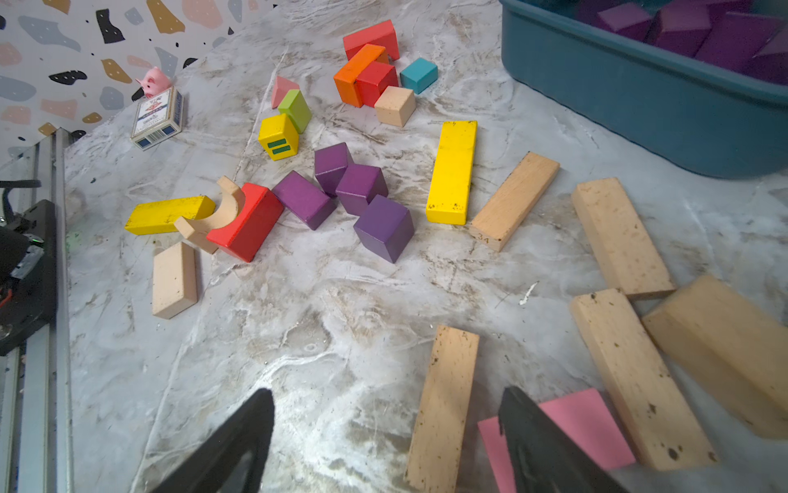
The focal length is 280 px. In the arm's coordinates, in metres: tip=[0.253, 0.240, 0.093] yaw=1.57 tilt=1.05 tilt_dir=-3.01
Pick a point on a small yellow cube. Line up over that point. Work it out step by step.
Small yellow cube: at (277, 137)
Spot straight below the gripper: (416, 413)
Gap right in the picture ≈ -0.125 m
Gap up in the picture ≈ 0.221 m
Picture right, in the arm's axes = (cos(yaw), sin(yaw)) = (cos(1.57), sin(1.57)) = (0.001, 1.000)
Picture up, in the arm's axes = (-sin(yaw), cos(yaw)) = (-1.000, 0.001)
Move = gap right * picture right + gap up * picture up = -0.125 * (0.001, 1.000) + 0.221 * (-1.000, 0.001) = (-0.221, -0.125) m
New position = tip + move = (0.253, 0.240) + (-0.221, -0.125) = (0.032, 0.115) m
Length of the move = sqrt((-0.221)^2 + (-0.125)^2) = 0.254 m
Lined up before moving (within 0.02 m)? 0.254 >= 0.02, so no
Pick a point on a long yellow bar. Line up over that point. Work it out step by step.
Long yellow bar: at (447, 201)
Spot straight below the gripper: (416, 413)
Gap right in the picture ≈ 0.030 m
Gap up in the picture ≈ 0.126 m
Picture right, in the arm's axes = (cos(yaw), sin(yaw)) = (cos(1.57), sin(1.57)) = (0.001, 1.000)
Picture up, in the arm's axes = (-sin(yaw), cos(yaw)) = (-1.000, 0.001)
Move = gap right * picture right + gap up * picture up = 0.030 * (0.001, 1.000) + 0.126 * (-1.000, 0.001) = (-0.126, 0.030) m
New position = tip + move = (0.253, 0.240) + (-0.126, 0.030) = (0.127, 0.270) m
Length of the move = sqrt((-0.126)^2 + 0.030^2) = 0.130 m
Lined up before moving (within 0.02 m)? 0.130 >= 0.02, so no
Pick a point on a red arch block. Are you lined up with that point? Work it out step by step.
Red arch block: at (239, 238)
Spot straight below the gripper: (416, 413)
Gap right in the picture ≈ -0.138 m
Gap up in the picture ≈ 0.115 m
Picture right, in the arm's axes = (cos(yaw), sin(yaw)) = (cos(1.57), sin(1.57)) = (0.001, 1.000)
Picture up, in the arm's axes = (-sin(yaw), cos(yaw)) = (-1.000, 0.001)
Move = gap right * picture right + gap up * picture up = -0.138 * (0.001, 1.000) + 0.115 * (-1.000, 0.001) = (-0.115, -0.138) m
New position = tip + move = (0.253, 0.240) + (-0.115, -0.138) = (0.138, 0.102) m
Length of the move = sqrt((-0.115)^2 + (-0.138)^2) = 0.180 m
Lined up (within 0.02 m)? 0.180 >= 0.02, so no
